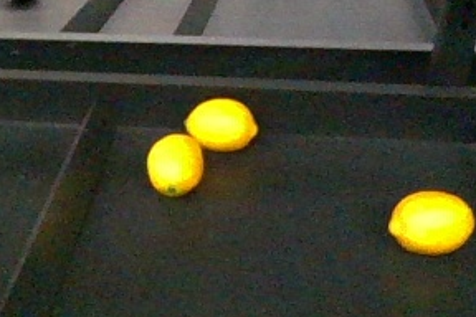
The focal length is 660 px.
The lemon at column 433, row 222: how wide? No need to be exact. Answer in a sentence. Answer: Width-wise, the lemon at column 433, row 222 comes in at 3 in.
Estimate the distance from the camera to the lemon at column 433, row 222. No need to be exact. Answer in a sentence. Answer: From where the picture was taken, the lemon at column 433, row 222 is about 27 in away.
